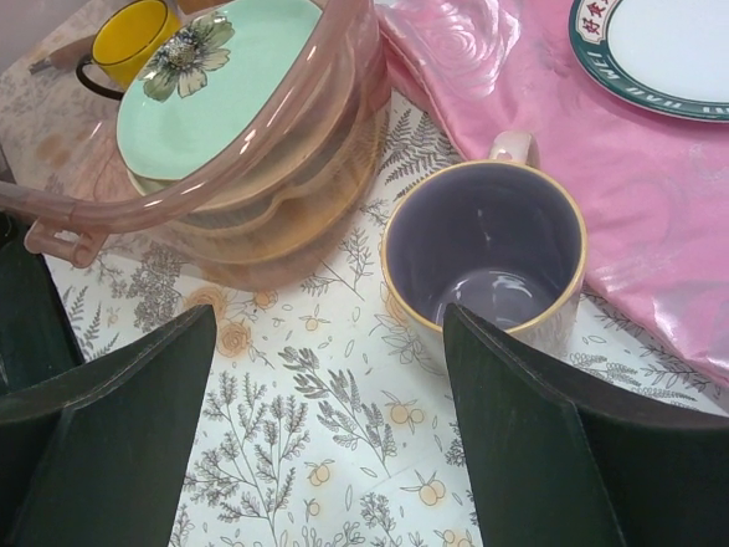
fingertip-to-pink cloth at pixel [482, 56] lateral offset: right 0.12 m
the pink cloth at pixel [482, 56] approach depth from the gripper tips: 0.30 m
required lateral move for the large mint-green plate at pixel [170, 136]: left
the large mint-green plate at pixel [170, 136] forward offset from the jaw tips along the gripper's axis: 0.24 m
